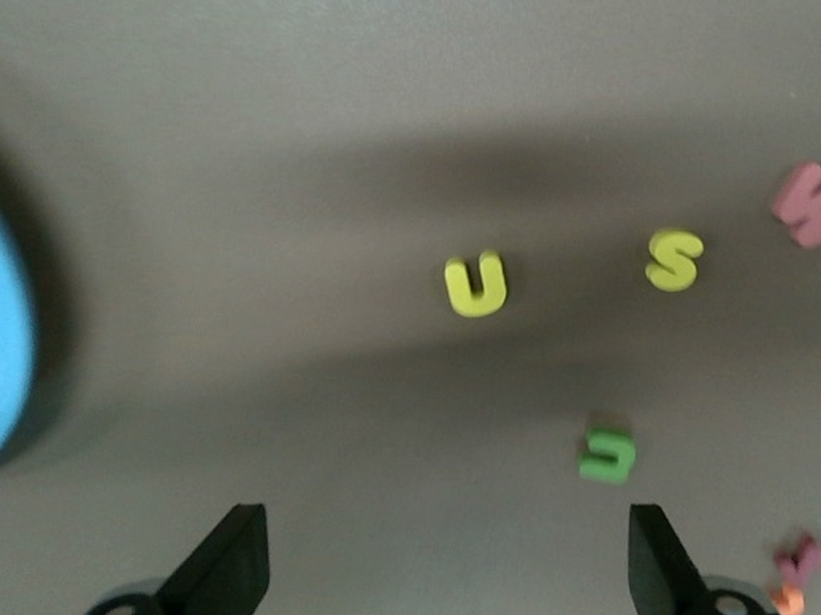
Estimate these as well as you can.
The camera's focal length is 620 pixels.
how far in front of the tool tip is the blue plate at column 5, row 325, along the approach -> Roughly 0.066 m.
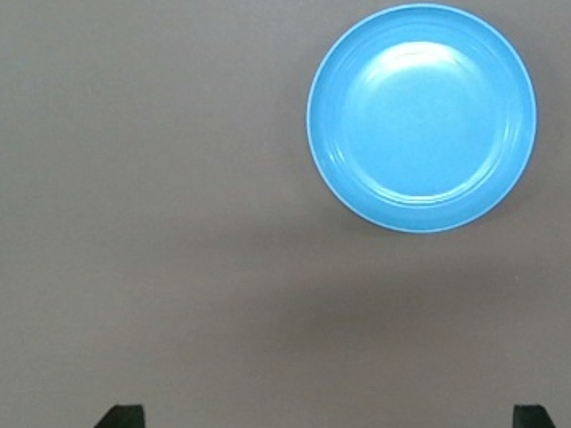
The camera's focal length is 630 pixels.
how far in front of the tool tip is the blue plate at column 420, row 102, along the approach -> Roughly 0.399 m.
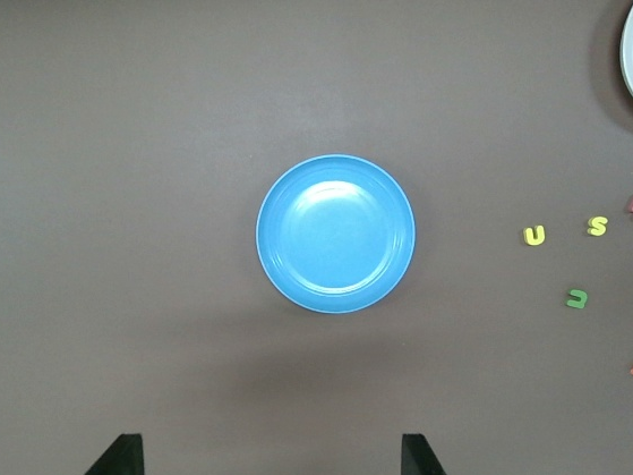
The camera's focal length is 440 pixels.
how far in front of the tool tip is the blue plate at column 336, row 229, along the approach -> Roughly 0.408 m.
